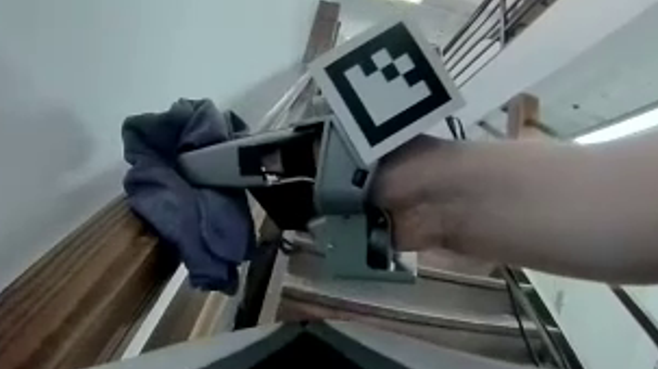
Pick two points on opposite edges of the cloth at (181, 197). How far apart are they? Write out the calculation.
Actual size ≈ 7.9 cm
Opposite edges: (129, 202), (244, 193)
Apparent size = √((244 − 129)² + (202 − 193)²) = 115 px
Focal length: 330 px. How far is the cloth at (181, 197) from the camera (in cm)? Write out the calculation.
Distance = focal length × actual size ÷ apparent size = 330 × 7.9 ÷ 115 = 22.7 cm
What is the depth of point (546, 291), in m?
2.629
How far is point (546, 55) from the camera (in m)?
1.632
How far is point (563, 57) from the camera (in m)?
1.480
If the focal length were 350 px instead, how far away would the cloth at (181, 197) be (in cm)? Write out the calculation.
Distance = focal length × actual size ÷ apparent size = 350 × 7.9 ÷ 115 = 24.0 cm
